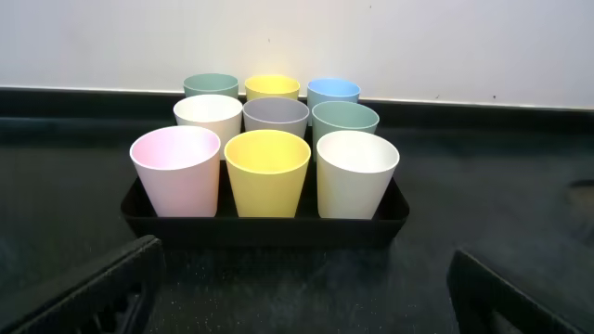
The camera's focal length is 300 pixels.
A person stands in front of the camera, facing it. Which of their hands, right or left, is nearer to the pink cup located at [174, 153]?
right
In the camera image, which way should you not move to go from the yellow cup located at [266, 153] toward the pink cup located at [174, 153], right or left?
right
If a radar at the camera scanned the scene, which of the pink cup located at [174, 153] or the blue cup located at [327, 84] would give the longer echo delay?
the blue cup
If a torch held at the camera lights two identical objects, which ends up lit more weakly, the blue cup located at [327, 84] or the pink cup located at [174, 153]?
the blue cup
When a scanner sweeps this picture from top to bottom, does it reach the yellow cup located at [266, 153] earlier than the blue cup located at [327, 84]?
no
